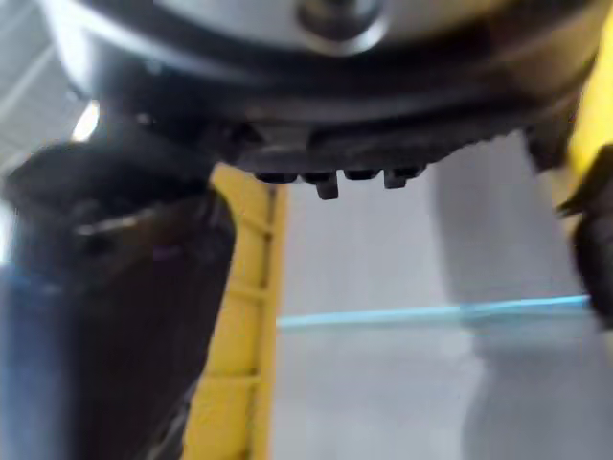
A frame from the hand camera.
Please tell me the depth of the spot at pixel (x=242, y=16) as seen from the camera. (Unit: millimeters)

42 mm

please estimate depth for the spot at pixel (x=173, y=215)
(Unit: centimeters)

5.0 cm

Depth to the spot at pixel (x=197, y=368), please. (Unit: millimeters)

62 mm

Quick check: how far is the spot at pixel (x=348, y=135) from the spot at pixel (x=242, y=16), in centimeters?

2.6 cm

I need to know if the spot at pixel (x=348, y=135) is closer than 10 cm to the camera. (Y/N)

Y

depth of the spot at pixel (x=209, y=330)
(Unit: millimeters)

63 mm

